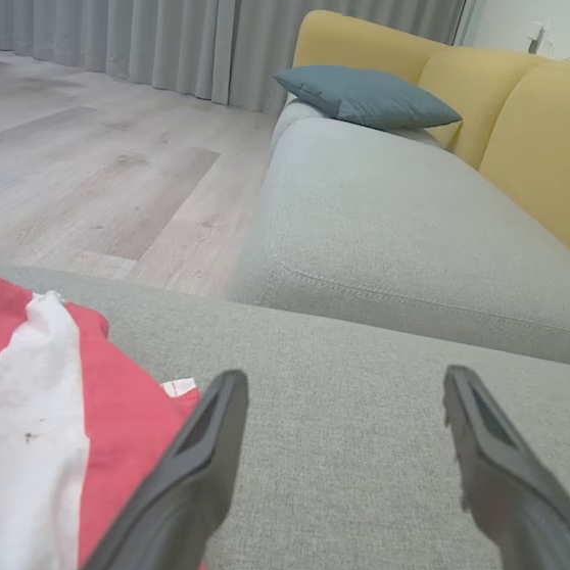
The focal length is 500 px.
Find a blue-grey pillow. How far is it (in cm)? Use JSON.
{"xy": [367, 97], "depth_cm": 151.9}
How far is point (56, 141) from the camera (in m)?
1.804
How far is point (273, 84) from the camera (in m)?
3.343
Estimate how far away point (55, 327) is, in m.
0.234
